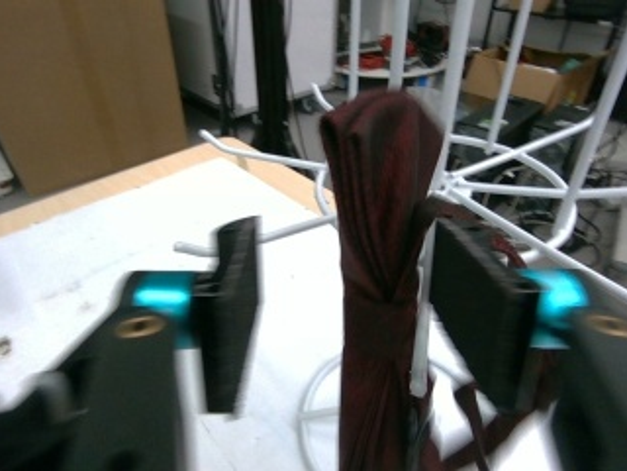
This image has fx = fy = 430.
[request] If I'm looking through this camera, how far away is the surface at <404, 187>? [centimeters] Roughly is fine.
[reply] 10cm.
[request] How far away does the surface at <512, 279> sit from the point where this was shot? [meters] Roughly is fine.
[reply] 0.08m.
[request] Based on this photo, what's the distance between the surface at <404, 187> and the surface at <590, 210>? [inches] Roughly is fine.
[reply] 75in.
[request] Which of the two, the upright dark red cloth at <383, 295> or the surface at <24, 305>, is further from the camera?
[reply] The surface at <24, 305>.
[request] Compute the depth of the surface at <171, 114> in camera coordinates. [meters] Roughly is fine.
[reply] 2.16m.
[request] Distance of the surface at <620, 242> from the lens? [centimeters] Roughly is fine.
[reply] 142cm.
